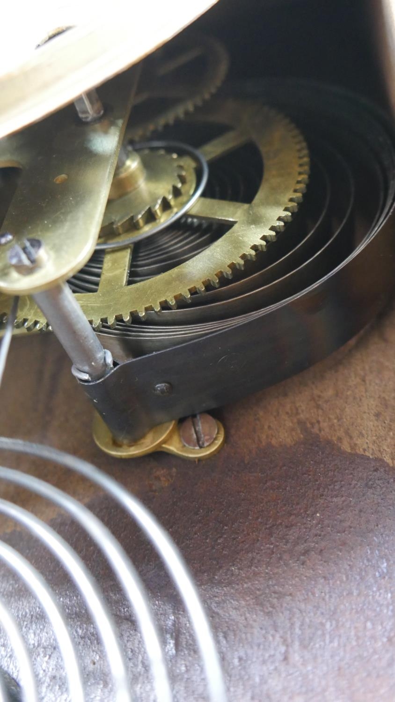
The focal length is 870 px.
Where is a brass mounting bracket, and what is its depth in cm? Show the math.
Pixel: (155, 442)
Edge pixels: (95, 439), (222, 445)
Span in pixels = sqrt((222 - 95)^2 + (445 - 439)^2) = 127 px
True span ≈ 2.1 cm
Depth = focal length * true span / span in pixels = 870 * 2.1 / 127 = 14.4 cm
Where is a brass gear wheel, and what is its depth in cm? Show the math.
Pixel: (231, 214)
Edge pixels: (27, 328), (301, 136)
Span in pixels = sqrt((301 - 27)^2 + (328 - 136)^2) = 335 px
True span ≈ 5.6 cm
Depth = focal length * true span / span in pixels = 870 * 5.6 / 335 = 14.5 cm
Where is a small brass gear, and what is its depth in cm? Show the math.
Pixel: (147, 192)
Edge pixels: (99, 236), (187, 156)
Span in pixels = sqrt((187 - 99)^2 + (236 - 156)^2) = 119 px
True span ≈ 2.1 cm
Depth = focal length * true span / span in pixels = 870 * 2.1 / 119 = 15.4 cm
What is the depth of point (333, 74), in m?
0.181
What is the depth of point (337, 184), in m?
0.163
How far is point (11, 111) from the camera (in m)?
0.112
